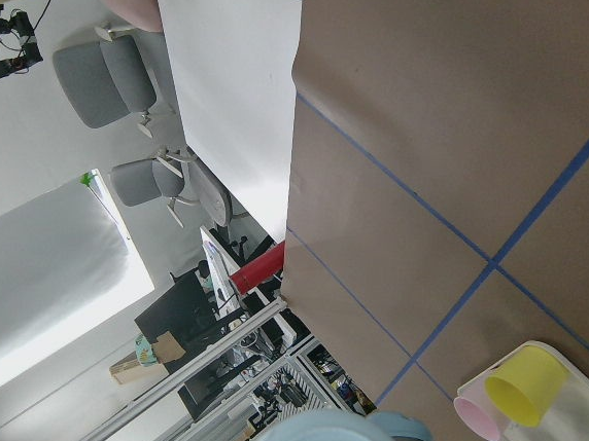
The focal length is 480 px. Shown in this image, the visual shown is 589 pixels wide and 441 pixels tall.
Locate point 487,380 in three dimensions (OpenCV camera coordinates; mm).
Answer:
(250, 208, 615)

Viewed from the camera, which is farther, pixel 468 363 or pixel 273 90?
pixel 273 90

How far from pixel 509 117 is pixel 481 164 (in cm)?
7.4

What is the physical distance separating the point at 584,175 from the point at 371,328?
651 mm

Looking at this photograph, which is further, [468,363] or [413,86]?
[468,363]

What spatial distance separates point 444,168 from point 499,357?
1.047ft

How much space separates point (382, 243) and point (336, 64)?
0.310 metres

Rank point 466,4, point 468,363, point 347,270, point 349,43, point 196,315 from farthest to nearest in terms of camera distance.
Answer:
point 196,315, point 347,270, point 468,363, point 349,43, point 466,4

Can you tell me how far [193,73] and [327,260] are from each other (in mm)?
705

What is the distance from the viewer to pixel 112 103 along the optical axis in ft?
8.854

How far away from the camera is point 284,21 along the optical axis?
0.876m

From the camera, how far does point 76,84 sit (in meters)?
2.535

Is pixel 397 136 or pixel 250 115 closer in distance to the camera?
pixel 397 136

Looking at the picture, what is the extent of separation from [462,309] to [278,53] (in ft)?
1.965

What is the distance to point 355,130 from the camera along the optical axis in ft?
2.281

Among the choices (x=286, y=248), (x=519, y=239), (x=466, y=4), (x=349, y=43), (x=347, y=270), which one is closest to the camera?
(x=466, y=4)

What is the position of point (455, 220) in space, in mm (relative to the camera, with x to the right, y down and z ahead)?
(213, 0, 626)

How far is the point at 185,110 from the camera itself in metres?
1.568

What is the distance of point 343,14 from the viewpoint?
591 mm

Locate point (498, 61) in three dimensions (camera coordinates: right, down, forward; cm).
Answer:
(19.7, -15.4, 45.5)

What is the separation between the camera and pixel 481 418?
0.709 meters

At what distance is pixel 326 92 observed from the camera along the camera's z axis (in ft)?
2.310

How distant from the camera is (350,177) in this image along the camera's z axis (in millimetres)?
776
